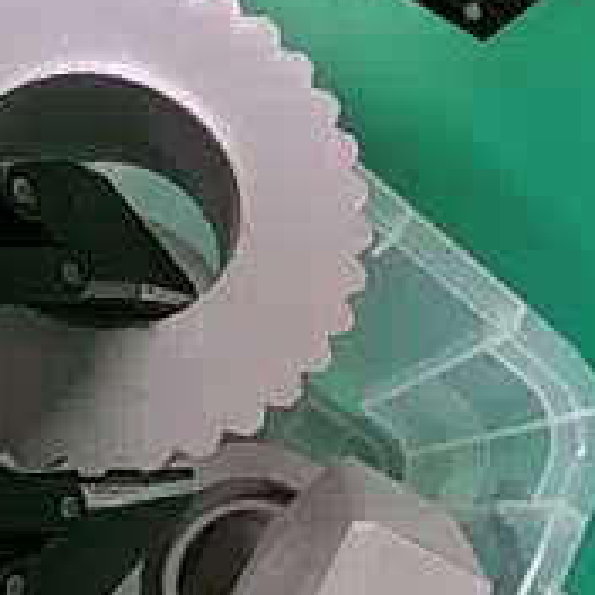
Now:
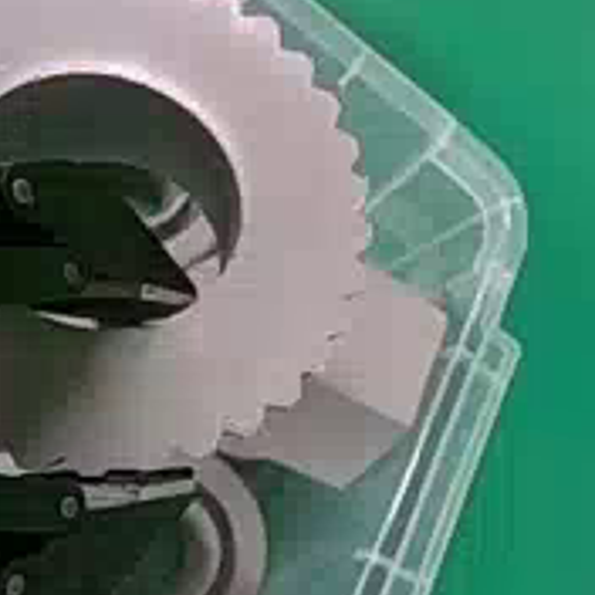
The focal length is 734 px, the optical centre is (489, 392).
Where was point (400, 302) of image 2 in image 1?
[427, 571]
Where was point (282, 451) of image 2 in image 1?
out of view
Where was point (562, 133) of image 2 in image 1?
out of view
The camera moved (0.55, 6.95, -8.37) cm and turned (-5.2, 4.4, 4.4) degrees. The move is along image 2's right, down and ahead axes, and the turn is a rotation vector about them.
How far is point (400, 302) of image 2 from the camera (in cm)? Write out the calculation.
Same point in image 1: (427, 571)
Lens distortion: small
With the camera's turn undone = (427, 571) rotated by (5.2, -4.4, -4.4) degrees = (383, 509)
Disparity in y = 509 - 302 = 207 px
Pixels from centre = 509 - 392 = 117 px
Depth = (focal length × move down - pixels from centre × move ahead) / disparity = (734 × 6.95 - 117 × (-8.37)) / 207 = (5101.3 - (-979.29)) / 207 = 6080.59 / 207 = 29.4 cm
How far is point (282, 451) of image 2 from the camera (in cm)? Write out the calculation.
Same point in image 1: out of view, so can't triangulate
Depth by eye ≈ 29.5 cm
